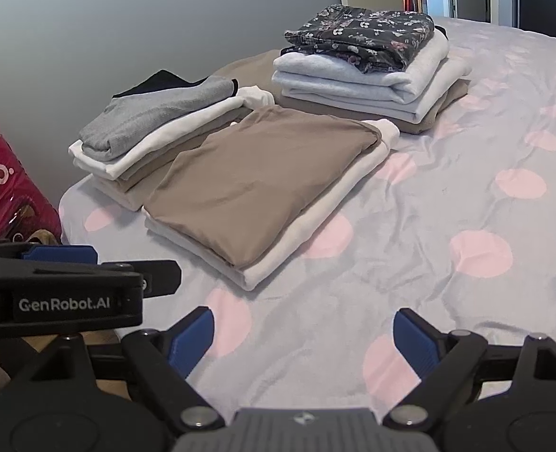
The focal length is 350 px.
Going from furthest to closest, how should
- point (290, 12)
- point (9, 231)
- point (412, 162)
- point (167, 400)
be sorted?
point (290, 12) → point (9, 231) → point (412, 162) → point (167, 400)

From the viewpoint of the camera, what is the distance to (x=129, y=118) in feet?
1.66

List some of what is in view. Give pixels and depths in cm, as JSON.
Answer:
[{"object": "tan garment", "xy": [259, 179], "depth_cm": 41.7}, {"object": "bedsheet", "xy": [478, 212], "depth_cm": 36.7}]

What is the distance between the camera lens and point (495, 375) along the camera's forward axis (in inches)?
3.16

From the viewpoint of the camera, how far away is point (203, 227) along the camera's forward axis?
0.38 metres

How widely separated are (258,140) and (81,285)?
0.41 metres

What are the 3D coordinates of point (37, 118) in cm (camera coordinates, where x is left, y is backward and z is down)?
(101.6, -120.1, -44.7)

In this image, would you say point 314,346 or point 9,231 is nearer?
point 314,346

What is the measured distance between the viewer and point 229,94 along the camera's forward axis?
57.6cm

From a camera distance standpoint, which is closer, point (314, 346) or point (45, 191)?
point (314, 346)

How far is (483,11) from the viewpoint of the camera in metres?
3.16

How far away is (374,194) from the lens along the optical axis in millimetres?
428

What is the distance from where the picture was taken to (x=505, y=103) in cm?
56.6

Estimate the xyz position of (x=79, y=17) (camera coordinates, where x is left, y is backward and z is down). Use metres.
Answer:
(0.847, -1.135, -0.863)

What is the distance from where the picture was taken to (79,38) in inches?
46.50

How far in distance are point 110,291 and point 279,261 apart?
25.3 cm

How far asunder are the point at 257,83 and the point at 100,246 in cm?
43.7

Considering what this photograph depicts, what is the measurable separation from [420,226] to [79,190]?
634 millimetres
